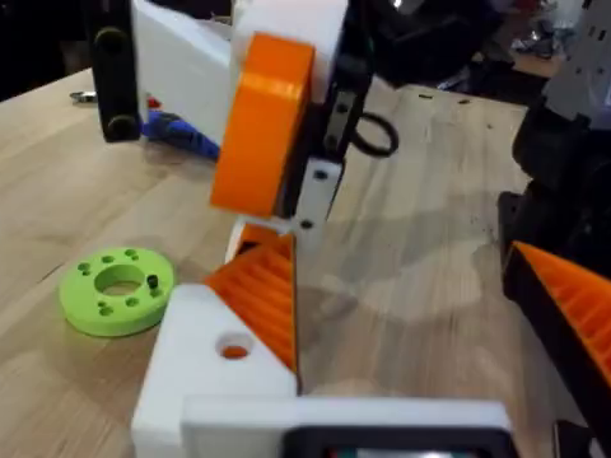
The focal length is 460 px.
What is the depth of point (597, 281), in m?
0.172
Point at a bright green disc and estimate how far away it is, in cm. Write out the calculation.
Pixel: (111, 312)
Edges: (60, 299), (173, 285)
Size in the image = √((173 - 60)² + (299 - 285)²) = 114 px
True size ≈ 8.4 cm
Distance from the camera = focal length · true size / size in the image = 460 · 8.4 / 114 = 33.9 cm
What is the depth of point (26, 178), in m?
0.517
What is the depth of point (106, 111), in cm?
31.3
